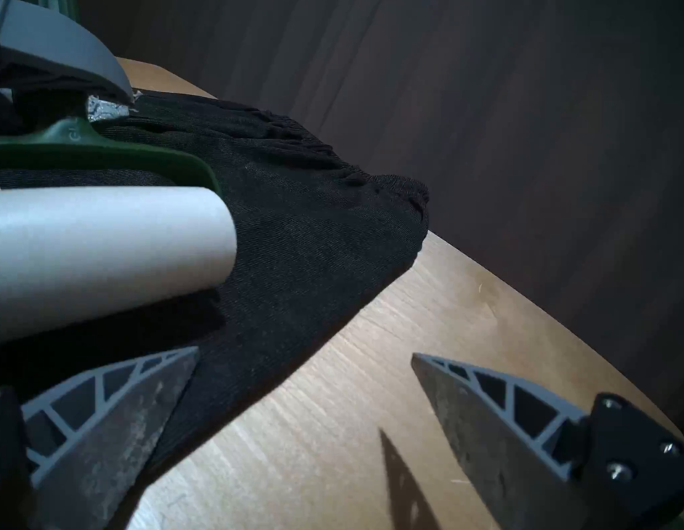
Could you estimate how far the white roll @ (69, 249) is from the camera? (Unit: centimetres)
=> The white roll @ (69, 249) sits 7 cm from the camera.
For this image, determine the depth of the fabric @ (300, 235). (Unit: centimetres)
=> The estimated depth of the fabric @ (300, 235) from the camera is 23 cm.
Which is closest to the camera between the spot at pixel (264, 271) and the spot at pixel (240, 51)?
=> Of the two, the spot at pixel (264, 271) and the spot at pixel (240, 51), the one nearest the camera is the spot at pixel (264, 271).
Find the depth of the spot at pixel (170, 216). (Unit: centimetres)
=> The spot at pixel (170, 216) has a depth from the camera of 10 cm.
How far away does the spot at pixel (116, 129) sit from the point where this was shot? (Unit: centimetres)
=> The spot at pixel (116, 129) appears at a camera distance of 22 cm.
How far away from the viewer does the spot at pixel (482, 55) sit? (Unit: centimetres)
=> The picture puts the spot at pixel (482, 55) at a depth of 91 cm.
